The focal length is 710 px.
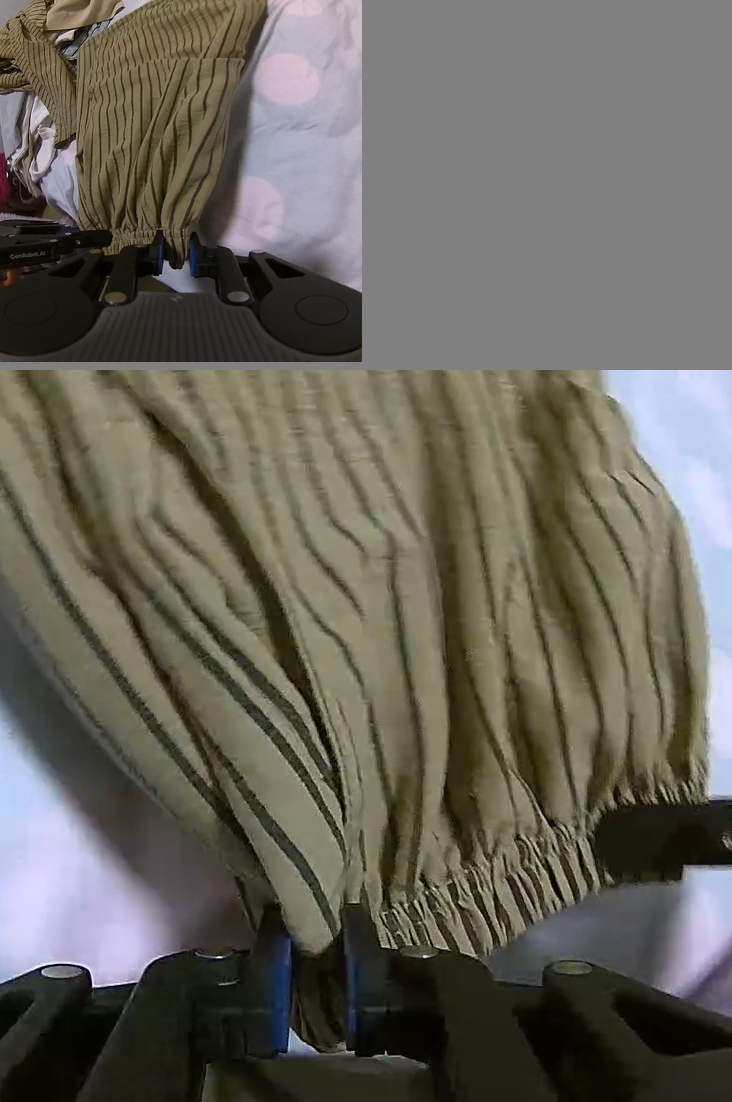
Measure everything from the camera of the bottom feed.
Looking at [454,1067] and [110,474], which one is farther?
[110,474]

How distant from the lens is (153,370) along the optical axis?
15.1 cm

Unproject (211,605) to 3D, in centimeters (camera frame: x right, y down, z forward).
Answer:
(-3.2, -2.7, 14.5)

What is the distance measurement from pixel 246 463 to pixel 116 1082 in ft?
0.455

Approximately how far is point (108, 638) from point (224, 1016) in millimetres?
81

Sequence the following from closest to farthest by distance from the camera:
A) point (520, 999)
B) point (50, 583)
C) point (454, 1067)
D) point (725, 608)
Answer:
point (454, 1067)
point (520, 999)
point (50, 583)
point (725, 608)

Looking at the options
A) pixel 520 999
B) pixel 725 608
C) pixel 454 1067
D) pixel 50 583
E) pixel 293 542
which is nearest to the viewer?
pixel 454 1067

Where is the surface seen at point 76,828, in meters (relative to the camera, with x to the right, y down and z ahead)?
(-0.070, 0.022, 0.159)

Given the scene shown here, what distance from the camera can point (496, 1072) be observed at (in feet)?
0.227

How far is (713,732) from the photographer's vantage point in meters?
0.355

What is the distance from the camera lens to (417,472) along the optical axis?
0.635ft

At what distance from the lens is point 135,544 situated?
140 mm

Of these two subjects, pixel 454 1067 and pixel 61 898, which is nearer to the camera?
pixel 454 1067

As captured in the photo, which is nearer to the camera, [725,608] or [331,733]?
[331,733]

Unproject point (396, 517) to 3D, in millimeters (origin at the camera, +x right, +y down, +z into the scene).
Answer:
(9, -59, 184)

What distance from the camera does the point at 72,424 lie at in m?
0.136

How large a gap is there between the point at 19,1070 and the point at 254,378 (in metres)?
0.167

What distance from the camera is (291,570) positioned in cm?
16.1

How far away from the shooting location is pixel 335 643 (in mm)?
167

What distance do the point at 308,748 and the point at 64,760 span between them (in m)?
0.061

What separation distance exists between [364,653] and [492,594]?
1.86 inches

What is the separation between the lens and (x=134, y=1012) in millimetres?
81
